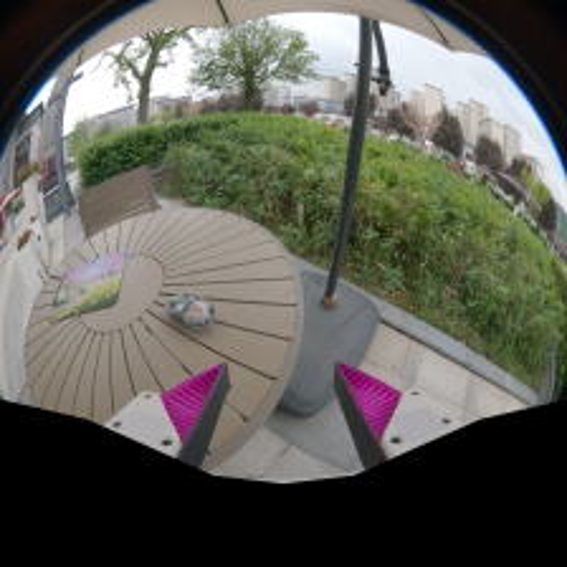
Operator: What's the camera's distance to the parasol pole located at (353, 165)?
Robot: Around 0.71 meters
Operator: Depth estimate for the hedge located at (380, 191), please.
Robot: Around 1.43 meters
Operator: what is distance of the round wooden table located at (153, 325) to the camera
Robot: Around 0.35 meters
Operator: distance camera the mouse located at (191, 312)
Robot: Around 0.35 meters
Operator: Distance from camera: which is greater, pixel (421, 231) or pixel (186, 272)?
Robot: Pixel (421, 231)
